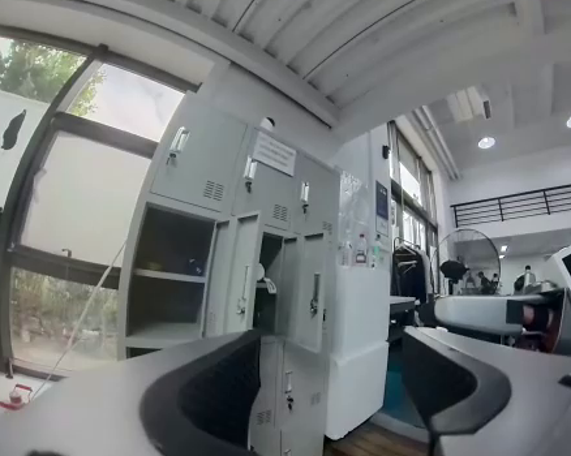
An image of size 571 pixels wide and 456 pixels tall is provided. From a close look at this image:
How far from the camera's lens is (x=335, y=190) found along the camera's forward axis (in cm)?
111.6

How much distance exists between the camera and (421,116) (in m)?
3.611

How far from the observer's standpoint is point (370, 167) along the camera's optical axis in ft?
7.368

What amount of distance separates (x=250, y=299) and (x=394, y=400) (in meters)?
1.415

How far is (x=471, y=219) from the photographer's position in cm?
442.7

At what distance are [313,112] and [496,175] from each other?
21.121ft

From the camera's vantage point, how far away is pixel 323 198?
1.052 m

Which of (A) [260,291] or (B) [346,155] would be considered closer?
(A) [260,291]

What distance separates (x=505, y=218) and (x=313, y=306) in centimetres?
685.5

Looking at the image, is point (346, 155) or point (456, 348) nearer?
point (456, 348)

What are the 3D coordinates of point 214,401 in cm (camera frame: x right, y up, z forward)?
(-3.3, -7.0, 6.6)

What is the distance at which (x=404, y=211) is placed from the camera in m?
3.321

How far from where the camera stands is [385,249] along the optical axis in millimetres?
2192

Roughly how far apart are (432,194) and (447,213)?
2.516ft

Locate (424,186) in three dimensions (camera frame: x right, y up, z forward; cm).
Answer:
(383.8, 120.9, 460.7)

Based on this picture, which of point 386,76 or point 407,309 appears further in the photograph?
point 407,309

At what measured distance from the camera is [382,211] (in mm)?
2270

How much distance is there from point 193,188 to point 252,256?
35.6cm

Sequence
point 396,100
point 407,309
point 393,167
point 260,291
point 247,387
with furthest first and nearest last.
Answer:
point 393,167
point 407,309
point 396,100
point 260,291
point 247,387

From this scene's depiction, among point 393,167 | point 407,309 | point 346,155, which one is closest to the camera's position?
point 407,309

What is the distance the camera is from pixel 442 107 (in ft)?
10.813

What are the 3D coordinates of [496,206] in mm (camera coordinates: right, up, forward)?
(6144, 714, 3796)

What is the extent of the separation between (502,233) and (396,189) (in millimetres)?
4218
